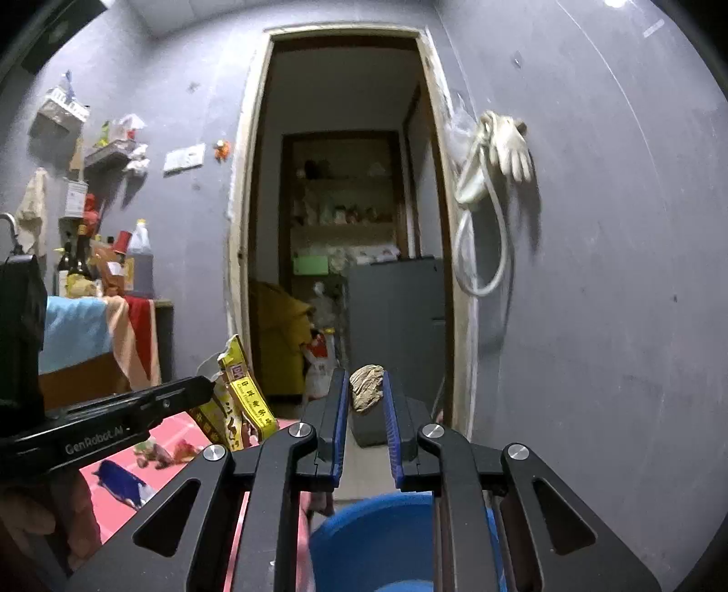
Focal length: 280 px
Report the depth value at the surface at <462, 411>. Estimated at 85 centimeters.
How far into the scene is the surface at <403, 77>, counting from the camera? It's 134 centimeters away.
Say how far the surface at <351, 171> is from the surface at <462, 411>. About 192 centimeters.
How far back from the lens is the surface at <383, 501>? Estimated at 34 centimeters.
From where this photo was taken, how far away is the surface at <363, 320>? About 116 centimeters from the camera.
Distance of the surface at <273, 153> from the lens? The camera is 195 centimeters from the surface at <273, 153>.
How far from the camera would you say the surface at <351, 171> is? Around 207 centimeters.
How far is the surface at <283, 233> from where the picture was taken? 198 centimeters.
